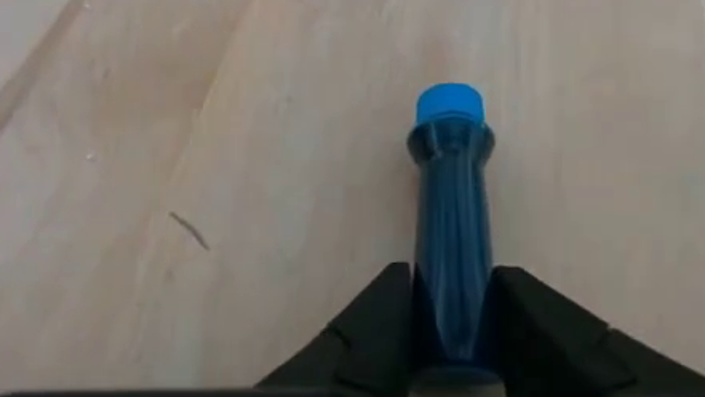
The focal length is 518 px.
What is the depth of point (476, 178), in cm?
11.3
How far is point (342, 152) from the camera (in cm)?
13.0
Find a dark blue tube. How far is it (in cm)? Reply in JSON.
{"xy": [453, 231], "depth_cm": 10.3}
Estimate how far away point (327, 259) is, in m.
0.116
